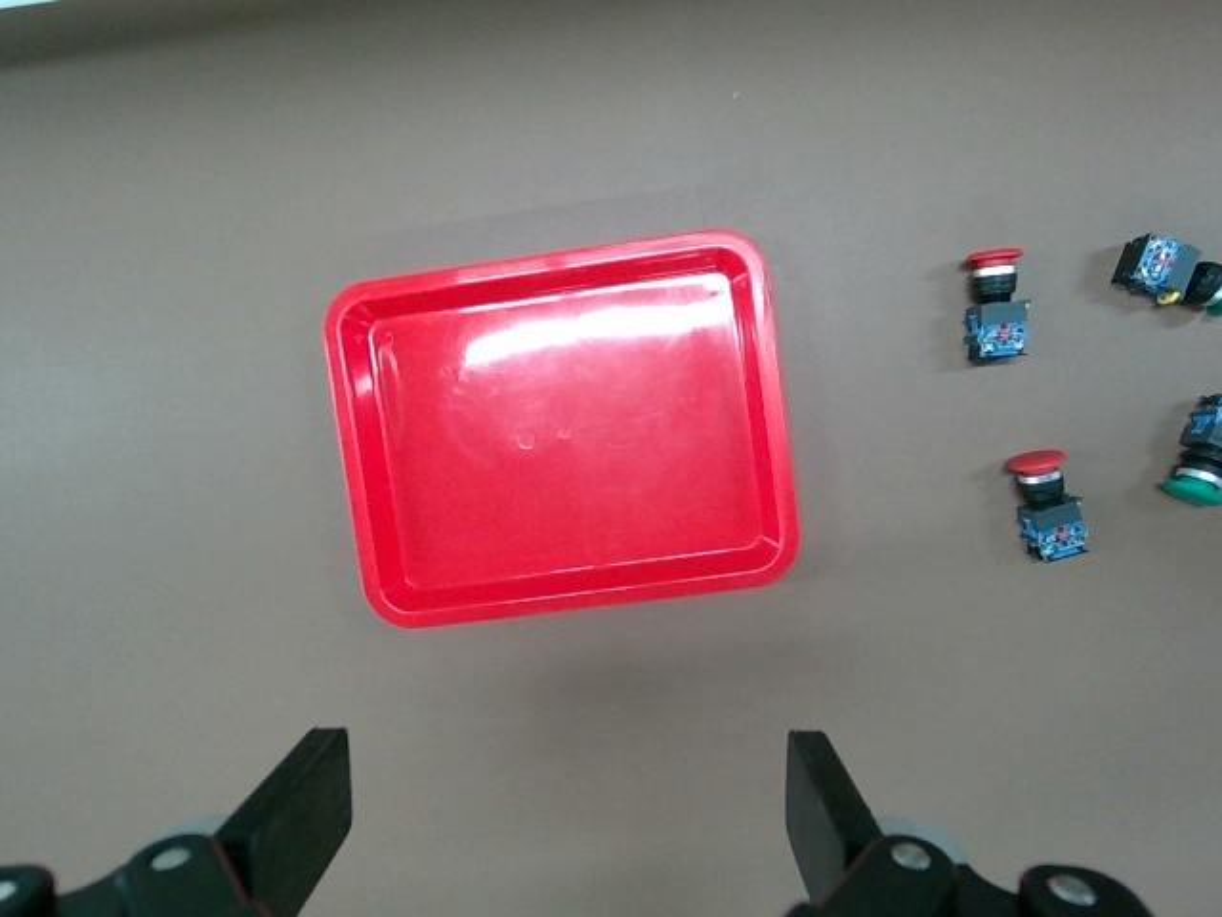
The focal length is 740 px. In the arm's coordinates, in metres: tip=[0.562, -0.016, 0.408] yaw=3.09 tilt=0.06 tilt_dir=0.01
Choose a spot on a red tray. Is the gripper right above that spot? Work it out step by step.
Red tray: at (566, 438)
Spot straight below the gripper: (634, 498)
Offset right in the image ≈ -0.053 m
Offset up in the image ≈ 0.047 m
Image right, in the arm's axes = (cos(yaw), sin(yaw)) = (cos(3.09), sin(3.09)) = (-0.999, 0.052)
Image up, in the arm's axes = (-sin(yaw), cos(yaw)) = (-0.052, -0.999)
Move = offset right × image right + offset up × image up = -0.053 × (-0.999, 0.052) + 0.047 × (-0.052, -0.999) = (0.051, -0.050) m
Target = tip + move = (0.562, -0.016) + (0.051, -0.050) = (0.613, -0.066) m
Length of the move = √(0.051² + (-0.050)²) = 0.071 m
Lined up (within 0.02 m)? 0.071 ≥ 0.02, so no
